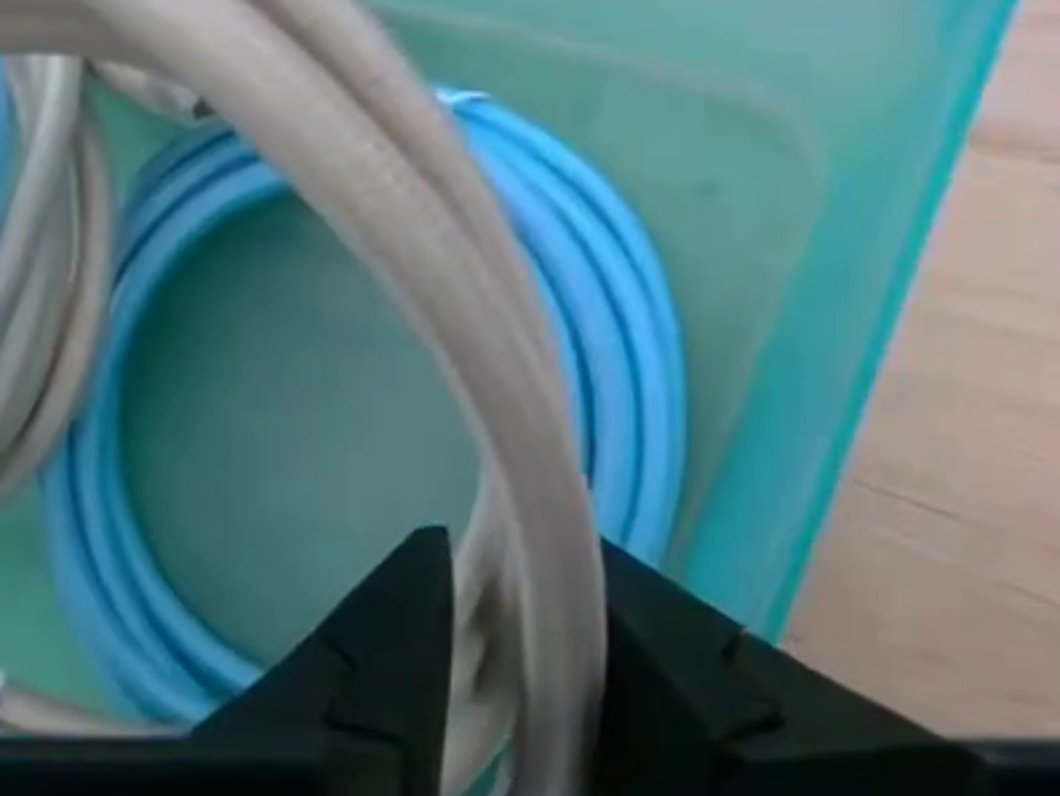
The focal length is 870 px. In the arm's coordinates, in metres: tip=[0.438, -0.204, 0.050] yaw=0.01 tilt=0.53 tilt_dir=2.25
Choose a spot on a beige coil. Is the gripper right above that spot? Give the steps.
Beige coil: pixel (535, 564)
Where the gripper would land: (554, 529)
Error right in the picture: about 0.013 m (as if seen from straight overhead; perspective puts the point's pixel left of the landing spot)
Error up in the picture: about 0.004 m
Picture right, in the arm's axes = (cos(yaw), sin(yaw)) = (cos(0.01), sin(0.01)) = (1.000, 0.010)
Picture up, in the arm's axes = (-sin(yaw), cos(yaw)) = (-0.010, 1.000)
Move = error right * picture right + error up * picture up = 0.013 * (1.000, 0.010) + 0.004 * (-0.010, 1.000) = (0.013, 0.004) m
Target = tip + move = (0.438, -0.204) + (0.013, 0.004) = (0.451, -0.200) m
Distance to move = sqrt(0.013^2 + 0.004^2) = 0.014 m
Lined up (within 0.02 m)? 0.014 < 0.02, so yes
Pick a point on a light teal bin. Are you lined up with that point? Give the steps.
Light teal bin: pixel (887, 190)
Where the gripper would land: (554, 529)
Error right in the picture: about 0.054 m
Error up in the picture: about 0.054 m
Picture right, in the arm's axes = (cos(yaw), sin(yaw)) = (cos(0.01), sin(0.01)) = (1.000, 0.010)
Picture up, in the arm's axes = (-sin(yaw), cos(yaw)) = (-0.010, 1.000)
Move = error right * picture right + error up * picture up = 0.054 * (1.000, 0.010) + 0.054 * (-0.010, 1.000) = (0.053, 0.055) m
Target = tip + move = (0.438, -0.204) + (0.053, 0.055) = (0.491, -0.149) m
Distance to move = sqrt(0.053^2 + 0.055^2) = 0.076 m
Lined up (within 0.02 m)? 0.076 >= 0.02, so no
